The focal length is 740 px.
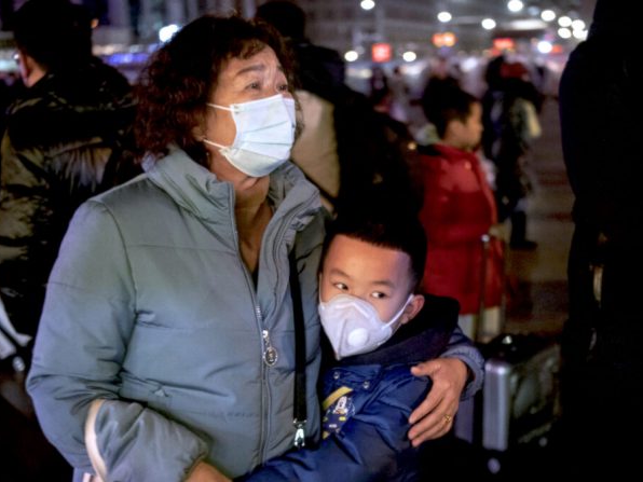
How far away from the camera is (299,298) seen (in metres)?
1.95

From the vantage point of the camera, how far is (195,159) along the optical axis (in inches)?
79.8

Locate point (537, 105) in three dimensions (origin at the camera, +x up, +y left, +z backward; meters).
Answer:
(1.65, -2.63, -9.05)

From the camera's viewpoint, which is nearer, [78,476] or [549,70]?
[78,476]

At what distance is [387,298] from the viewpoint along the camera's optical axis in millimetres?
2128

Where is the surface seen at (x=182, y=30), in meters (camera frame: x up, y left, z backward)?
(0.57, 0.38, -2.03)

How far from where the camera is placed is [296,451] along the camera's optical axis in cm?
192

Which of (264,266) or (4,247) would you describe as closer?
(264,266)

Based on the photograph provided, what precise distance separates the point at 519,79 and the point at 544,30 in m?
38.6

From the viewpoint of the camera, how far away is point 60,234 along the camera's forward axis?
3274mm

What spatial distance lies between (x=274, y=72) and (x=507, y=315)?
5113 millimetres

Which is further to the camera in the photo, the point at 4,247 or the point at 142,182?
the point at 4,247

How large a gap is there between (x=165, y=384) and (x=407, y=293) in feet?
2.49

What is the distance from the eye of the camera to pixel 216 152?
2047 mm

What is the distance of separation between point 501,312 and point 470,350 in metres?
3.19

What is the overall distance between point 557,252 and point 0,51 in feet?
139

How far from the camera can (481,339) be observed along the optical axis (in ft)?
16.5

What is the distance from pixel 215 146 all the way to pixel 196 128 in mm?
68

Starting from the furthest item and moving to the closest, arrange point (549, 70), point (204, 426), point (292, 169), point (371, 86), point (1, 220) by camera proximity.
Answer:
point (549, 70)
point (371, 86)
point (1, 220)
point (292, 169)
point (204, 426)

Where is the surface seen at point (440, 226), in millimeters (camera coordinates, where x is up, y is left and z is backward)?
(87, -739, -4617)

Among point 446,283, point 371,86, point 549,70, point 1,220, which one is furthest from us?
point 549,70

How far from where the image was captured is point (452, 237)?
4641 mm

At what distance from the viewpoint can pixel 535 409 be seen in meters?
3.98
